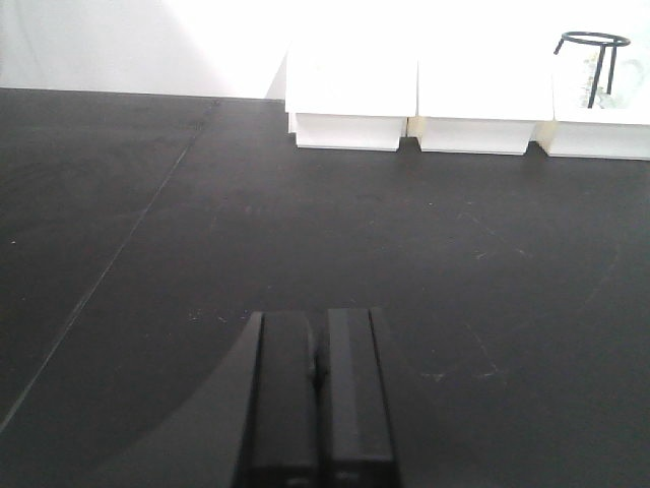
From the viewpoint of this photo, pixel x=406, y=371 is 9.1 centimetres away.
Out of pixel x=392, y=379 and pixel x=632, y=402, the one further from the camera is pixel x=632, y=402.
In camera coordinates, pixel x=501, y=201 has a depth of 52.0 centimetres.
